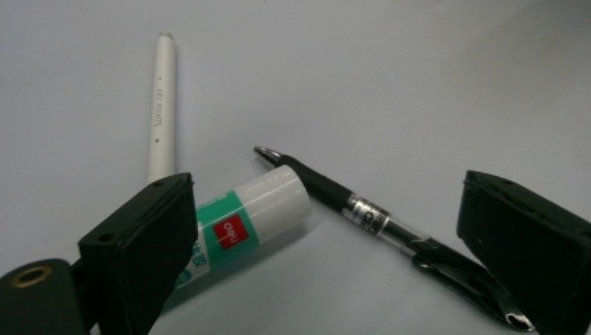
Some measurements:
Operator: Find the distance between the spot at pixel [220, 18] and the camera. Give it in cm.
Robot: 23.7 cm
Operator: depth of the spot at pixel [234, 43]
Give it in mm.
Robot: 217 mm
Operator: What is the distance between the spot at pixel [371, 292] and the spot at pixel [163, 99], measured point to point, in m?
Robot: 0.144 m
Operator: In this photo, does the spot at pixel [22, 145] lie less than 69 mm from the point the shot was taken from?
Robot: no
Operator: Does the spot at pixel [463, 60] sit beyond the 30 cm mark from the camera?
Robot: no
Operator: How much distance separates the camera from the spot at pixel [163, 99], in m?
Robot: 0.168 m
